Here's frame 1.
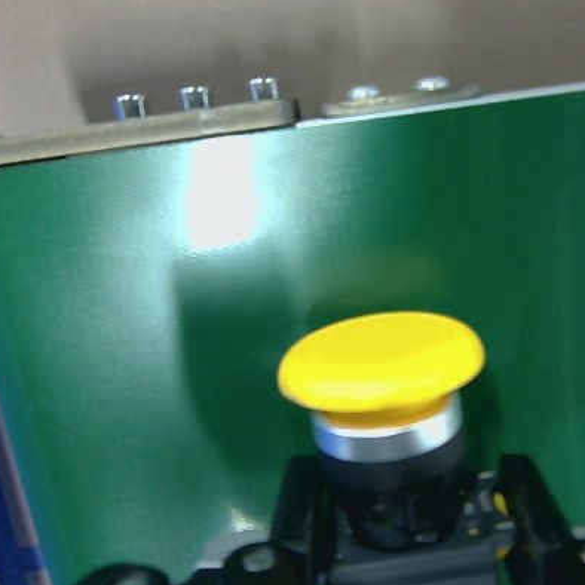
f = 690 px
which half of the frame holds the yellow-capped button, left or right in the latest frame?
right
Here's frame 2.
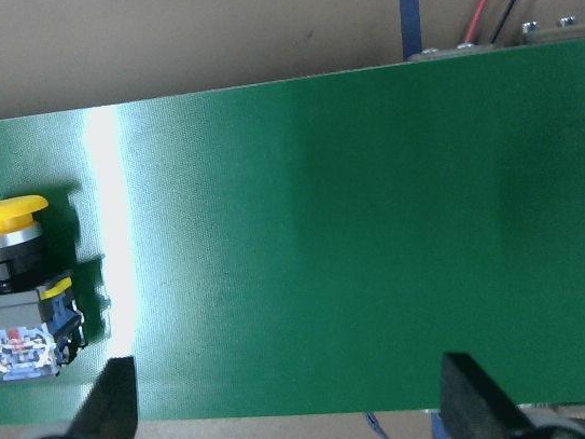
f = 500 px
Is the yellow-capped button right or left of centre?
left
